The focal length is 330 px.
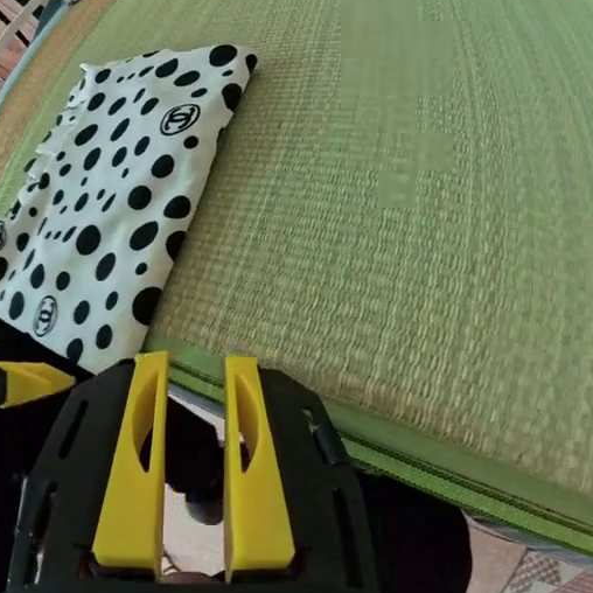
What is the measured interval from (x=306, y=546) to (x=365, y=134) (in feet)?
0.905

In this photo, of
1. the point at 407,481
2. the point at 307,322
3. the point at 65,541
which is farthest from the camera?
the point at 307,322

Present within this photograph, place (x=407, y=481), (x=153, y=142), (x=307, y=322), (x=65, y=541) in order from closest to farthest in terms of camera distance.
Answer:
(x=65, y=541)
(x=407, y=481)
(x=307, y=322)
(x=153, y=142)

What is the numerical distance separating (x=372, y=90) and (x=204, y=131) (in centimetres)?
15.2

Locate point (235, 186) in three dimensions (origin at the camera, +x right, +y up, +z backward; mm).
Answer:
(-47, 93, -271)

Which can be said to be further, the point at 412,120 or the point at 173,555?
the point at 173,555

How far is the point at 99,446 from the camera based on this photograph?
65 millimetres

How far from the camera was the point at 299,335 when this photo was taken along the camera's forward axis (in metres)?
0.212

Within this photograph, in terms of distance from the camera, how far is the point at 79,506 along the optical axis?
49 millimetres

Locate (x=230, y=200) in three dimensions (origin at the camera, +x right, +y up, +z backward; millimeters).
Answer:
(-51, 80, -267)

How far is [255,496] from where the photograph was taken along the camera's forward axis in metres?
0.064

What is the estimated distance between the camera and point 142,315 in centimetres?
22.9

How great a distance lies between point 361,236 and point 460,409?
124mm

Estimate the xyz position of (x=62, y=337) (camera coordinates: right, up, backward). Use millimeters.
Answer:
(-203, -30, -238)

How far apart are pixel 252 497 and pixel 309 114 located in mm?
298

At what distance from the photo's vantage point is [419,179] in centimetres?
23.4

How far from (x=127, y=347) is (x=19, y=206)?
28.9 cm

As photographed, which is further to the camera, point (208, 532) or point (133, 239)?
point (208, 532)

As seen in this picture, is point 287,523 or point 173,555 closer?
point 287,523

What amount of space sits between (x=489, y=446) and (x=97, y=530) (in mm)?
197

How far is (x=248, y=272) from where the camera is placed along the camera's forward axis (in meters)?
0.237

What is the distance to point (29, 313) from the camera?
258mm

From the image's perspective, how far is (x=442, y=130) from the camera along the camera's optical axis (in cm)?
24.4
